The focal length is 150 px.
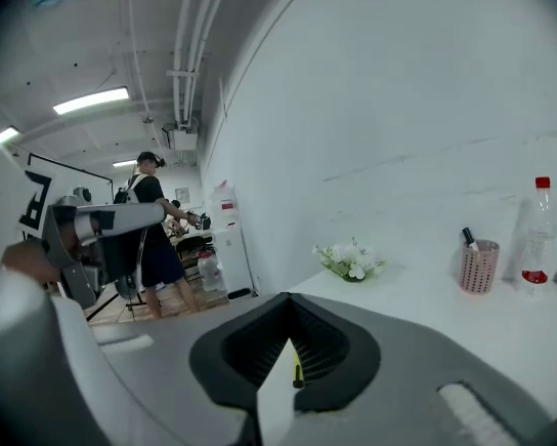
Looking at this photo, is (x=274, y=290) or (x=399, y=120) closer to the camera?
(x=399, y=120)

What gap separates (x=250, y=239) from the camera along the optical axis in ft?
4.789

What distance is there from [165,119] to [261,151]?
322.1 centimetres

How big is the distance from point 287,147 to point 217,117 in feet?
5.537

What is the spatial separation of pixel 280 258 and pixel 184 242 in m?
1.610

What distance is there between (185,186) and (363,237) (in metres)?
5.536

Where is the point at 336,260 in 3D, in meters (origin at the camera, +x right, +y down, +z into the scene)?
(0.146, 0.097, 0.370)

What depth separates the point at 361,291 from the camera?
330 mm

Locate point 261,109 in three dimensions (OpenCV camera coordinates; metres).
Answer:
(-0.117, -0.717, 0.842)

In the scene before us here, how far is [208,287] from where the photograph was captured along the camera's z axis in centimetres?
194.2

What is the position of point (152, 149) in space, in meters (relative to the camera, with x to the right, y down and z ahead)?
(-3.505, -1.984, 3.366)

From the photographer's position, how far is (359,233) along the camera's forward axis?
18.66 inches

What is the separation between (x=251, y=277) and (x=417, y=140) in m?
1.782

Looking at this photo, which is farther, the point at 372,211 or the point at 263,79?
the point at 263,79

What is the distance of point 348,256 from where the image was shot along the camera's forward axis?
364mm

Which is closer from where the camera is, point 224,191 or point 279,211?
point 279,211

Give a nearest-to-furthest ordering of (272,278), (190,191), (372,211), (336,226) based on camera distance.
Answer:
1. (372,211)
2. (336,226)
3. (272,278)
4. (190,191)

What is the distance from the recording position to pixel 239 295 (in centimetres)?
147.9

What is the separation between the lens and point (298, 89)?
1.816ft

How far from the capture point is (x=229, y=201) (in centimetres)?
157.5

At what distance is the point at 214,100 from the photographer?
5.755ft

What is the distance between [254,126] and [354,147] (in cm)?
80.3

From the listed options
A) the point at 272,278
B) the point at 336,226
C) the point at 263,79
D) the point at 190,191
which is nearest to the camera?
the point at 336,226
